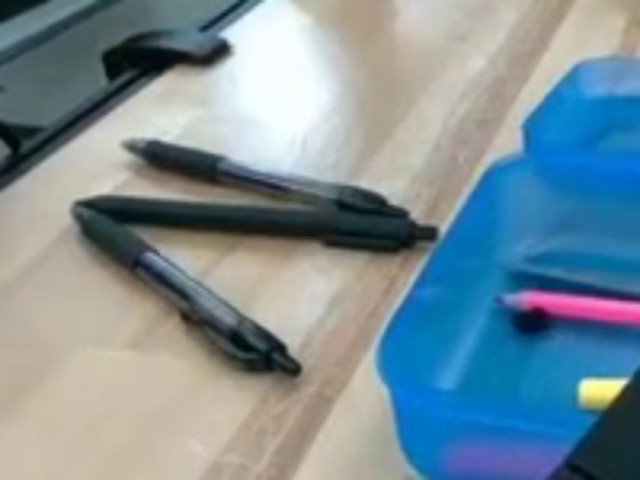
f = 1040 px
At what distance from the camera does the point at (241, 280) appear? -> 0.389 m.
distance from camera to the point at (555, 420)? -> 0.256 m.
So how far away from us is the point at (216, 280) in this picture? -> 0.392 m.
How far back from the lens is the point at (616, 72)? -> 0.457 m.
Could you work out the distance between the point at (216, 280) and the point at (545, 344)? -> 0.124 m.
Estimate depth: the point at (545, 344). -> 0.330 m.
